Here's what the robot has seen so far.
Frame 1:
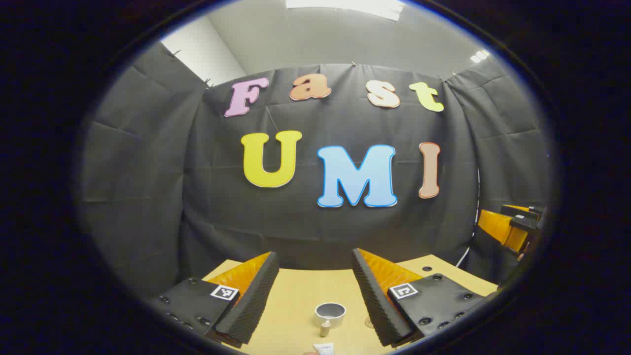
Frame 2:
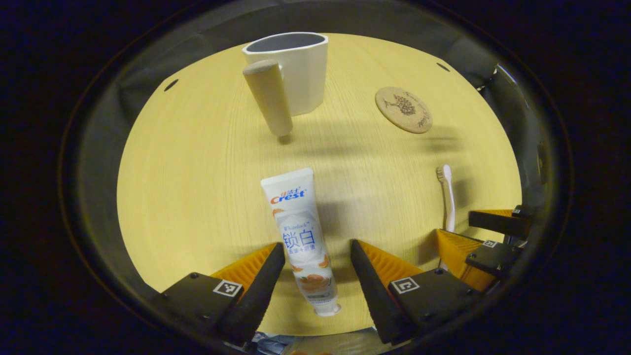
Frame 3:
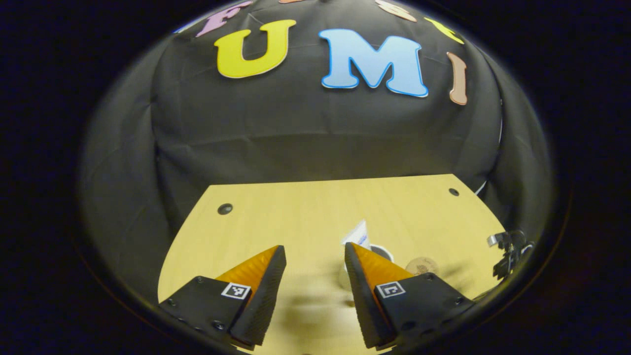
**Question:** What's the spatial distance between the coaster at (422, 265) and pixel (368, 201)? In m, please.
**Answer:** 0.290 m

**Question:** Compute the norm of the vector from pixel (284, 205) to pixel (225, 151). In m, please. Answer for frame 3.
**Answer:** 0.363 m

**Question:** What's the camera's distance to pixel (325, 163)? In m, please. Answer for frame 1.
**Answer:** 0.747 m

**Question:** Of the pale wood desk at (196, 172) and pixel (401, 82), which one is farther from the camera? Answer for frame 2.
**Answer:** pixel (401, 82)

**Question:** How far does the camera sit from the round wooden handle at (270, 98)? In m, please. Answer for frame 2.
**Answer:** 0.089 m

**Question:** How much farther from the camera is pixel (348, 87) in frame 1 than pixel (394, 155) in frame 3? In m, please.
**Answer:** 0.249 m

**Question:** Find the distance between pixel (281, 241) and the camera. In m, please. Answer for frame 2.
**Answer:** 0.136 m

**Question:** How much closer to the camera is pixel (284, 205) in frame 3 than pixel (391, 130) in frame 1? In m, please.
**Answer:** 0.268 m

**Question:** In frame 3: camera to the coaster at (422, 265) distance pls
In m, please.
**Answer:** 0.249 m

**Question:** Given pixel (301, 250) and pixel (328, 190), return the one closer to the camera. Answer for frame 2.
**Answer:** pixel (301, 250)

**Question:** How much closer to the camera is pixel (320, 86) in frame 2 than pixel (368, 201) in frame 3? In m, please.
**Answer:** 0.341 m

